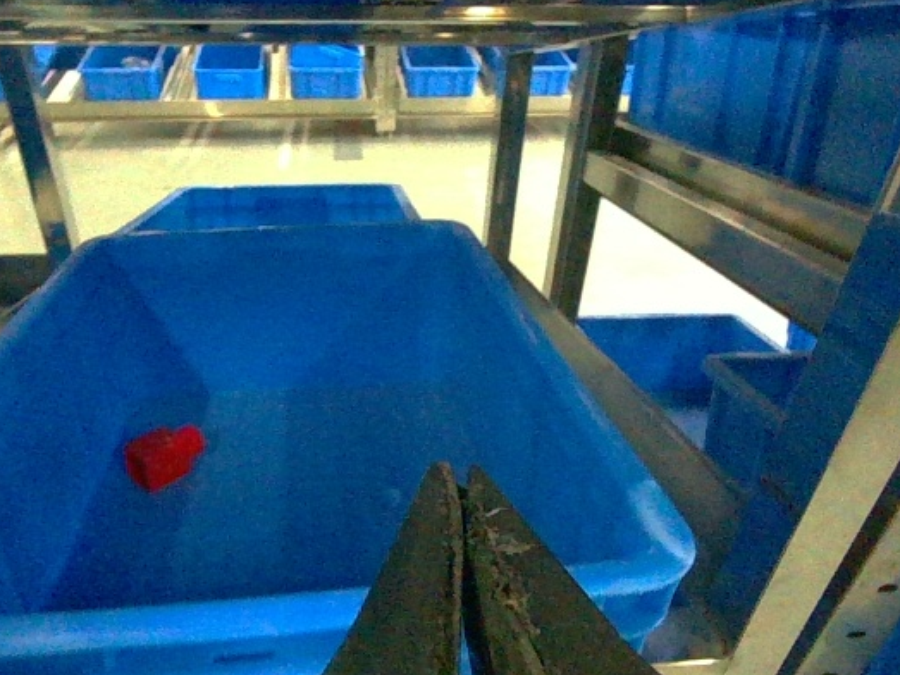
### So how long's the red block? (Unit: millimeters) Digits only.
64

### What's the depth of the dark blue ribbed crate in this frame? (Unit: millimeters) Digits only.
344

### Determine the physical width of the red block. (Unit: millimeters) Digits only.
43

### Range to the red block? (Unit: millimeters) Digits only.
531

